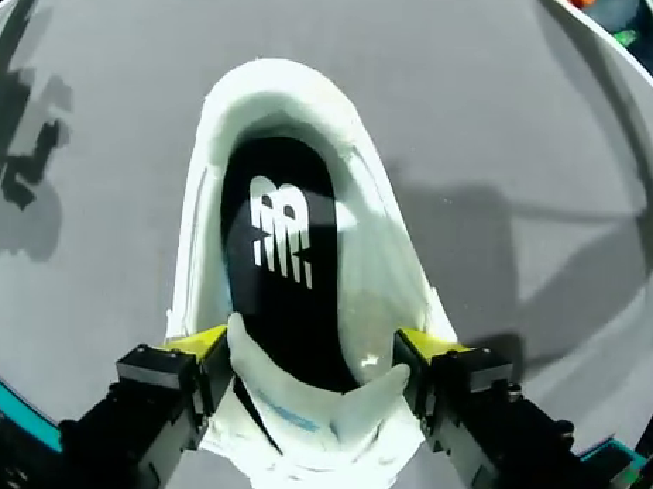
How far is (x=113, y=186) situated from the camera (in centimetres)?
18.0

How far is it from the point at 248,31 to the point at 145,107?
9.9cm

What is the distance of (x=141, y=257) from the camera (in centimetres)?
18.4

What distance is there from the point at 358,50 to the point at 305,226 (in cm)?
14.4

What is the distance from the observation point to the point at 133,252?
18.3 cm

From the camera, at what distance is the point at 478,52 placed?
0.634ft

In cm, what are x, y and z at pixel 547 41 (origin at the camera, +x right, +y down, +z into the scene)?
(24.3, -21.4, 19.8)

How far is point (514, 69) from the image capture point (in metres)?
0.196

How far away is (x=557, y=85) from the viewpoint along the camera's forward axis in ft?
0.654

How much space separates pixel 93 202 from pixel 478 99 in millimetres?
315

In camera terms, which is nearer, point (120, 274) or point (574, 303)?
point (120, 274)

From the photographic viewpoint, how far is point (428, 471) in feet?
0.670

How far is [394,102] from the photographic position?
191mm

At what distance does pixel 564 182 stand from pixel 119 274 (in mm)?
378

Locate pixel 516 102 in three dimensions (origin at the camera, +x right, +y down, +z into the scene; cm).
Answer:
(16.4, -11.9, 19.7)

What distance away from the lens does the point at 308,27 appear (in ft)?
0.607

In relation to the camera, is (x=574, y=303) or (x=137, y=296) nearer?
(x=137, y=296)

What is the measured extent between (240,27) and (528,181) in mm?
262

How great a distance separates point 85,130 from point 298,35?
19.4 cm

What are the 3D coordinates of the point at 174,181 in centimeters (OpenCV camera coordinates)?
(-10.5, -4.2, 18.4)
